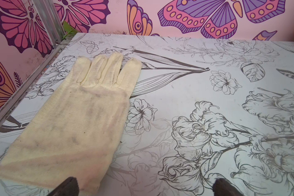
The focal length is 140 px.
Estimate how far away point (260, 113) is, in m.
0.221
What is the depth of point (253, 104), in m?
0.233
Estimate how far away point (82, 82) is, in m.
0.252
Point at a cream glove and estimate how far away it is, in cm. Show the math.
Location: (74, 122)
Edge pixels: (40, 186), (132, 58)
Span in pixels = √((132 − 40)² + (186 − 58)²) = 158 px
Physical span ≈ 23.8 cm
Distance from the camera = focal length × physical span / span in pixels = 140 × 23.8 / 158 = 21.1 cm
